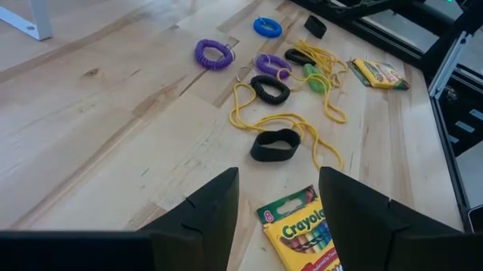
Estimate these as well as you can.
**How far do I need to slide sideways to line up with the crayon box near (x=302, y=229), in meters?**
Right: 0.027 meters

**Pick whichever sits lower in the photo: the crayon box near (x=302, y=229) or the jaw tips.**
The crayon box near (x=302, y=229)

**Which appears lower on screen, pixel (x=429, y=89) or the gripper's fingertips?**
The gripper's fingertips

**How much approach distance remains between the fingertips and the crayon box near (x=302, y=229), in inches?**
Approximately 3.1 inches

